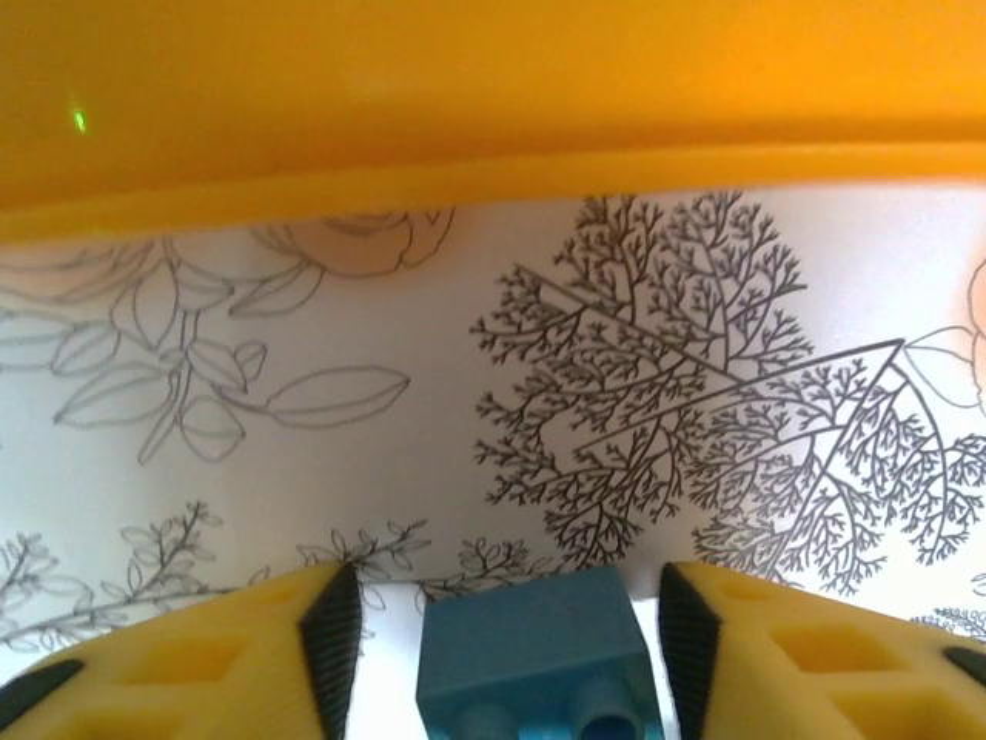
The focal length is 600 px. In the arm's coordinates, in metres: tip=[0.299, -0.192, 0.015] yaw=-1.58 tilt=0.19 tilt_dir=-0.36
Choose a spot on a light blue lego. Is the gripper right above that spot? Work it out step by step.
Light blue lego: pixel (532, 662)
Going straight down, the gripper lands at: (509, 590)
Error right in the picture ≈ 0.002 m
Error up in the picture ≈ -0.002 m
Picture right, in the arm's axes = (cos(yaw), sin(yaw)) = (cos(-1.58), sin(-1.58)) = (-0.009, -1.000)
Picture up, in the arm's axes = (-sin(yaw), cos(yaw)) = (1.000, -0.009)
Move = error right * picture right + error up * picture up = 0.002 * (-0.009, -1.000) + (-0.002) * (1.000, -0.009) = (-0.002, -0.002) m
Target = tip + move = (0.299, -0.192) + (-0.002, -0.002) = (0.297, -0.194) m
Distance to move = sqrt((-0.002)^2 + (-0.002)^2) = 0.003 m
Lined up (within 0.02 m)? 0.003 < 0.02, so yes
